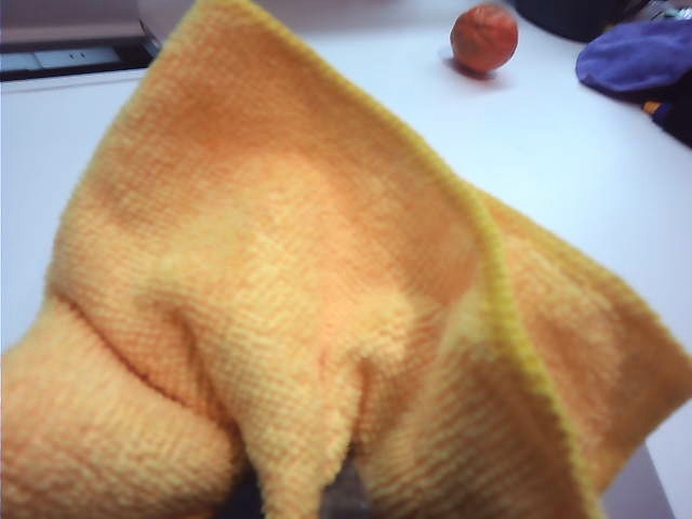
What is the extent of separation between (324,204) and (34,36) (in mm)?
471

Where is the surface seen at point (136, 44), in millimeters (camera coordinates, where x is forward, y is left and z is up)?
(470, 208, 206)

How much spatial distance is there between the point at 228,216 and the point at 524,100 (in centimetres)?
58.1

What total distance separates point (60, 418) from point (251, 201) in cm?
5.5

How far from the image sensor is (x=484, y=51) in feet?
1.901

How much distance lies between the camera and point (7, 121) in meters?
0.355

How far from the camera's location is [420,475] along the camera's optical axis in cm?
9.1

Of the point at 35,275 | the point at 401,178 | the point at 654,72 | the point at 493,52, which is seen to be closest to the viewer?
the point at 401,178

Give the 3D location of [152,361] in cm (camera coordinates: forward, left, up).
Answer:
(9.8, 4.0, -2.0)

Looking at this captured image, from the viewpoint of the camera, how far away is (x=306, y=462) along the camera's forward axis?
87mm

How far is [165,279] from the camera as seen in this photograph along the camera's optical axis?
10.0 centimetres

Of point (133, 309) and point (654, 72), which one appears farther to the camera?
point (654, 72)

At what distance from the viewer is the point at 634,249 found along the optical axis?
0.445 metres

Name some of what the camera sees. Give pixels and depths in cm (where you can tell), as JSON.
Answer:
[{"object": "rag", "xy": [304, 314]}, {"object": "orange fruit", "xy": [483, 37], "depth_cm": 57.2}]

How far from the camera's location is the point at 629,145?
23.25 inches

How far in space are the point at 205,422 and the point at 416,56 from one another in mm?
598

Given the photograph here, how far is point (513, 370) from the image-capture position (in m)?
0.086

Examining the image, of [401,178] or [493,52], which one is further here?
[493,52]
